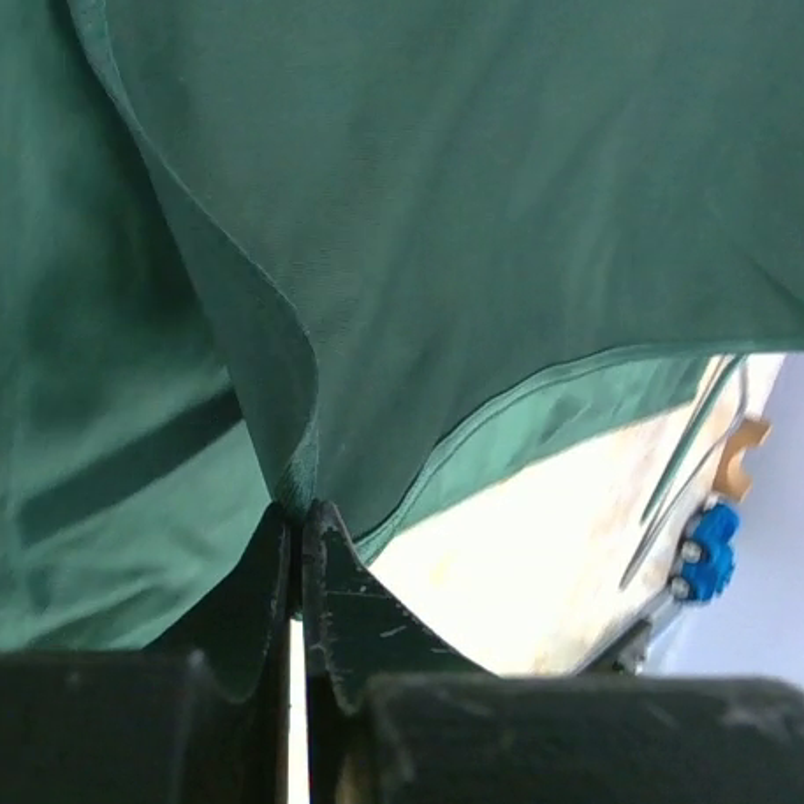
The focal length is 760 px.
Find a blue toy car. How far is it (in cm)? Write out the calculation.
Pixel: (706, 553)
Endpoints: (693, 603), (722, 505)
Size in pixels = √((722 − 693)² + (603 − 505)²) = 102 px
Physical size ≈ 9.2 cm
Depth = focal length × physical size / size in pixels = 760 × 9.2 / 102 = 68.5 cm
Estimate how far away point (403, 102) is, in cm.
18.8
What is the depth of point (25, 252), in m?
0.132
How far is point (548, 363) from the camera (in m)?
0.268
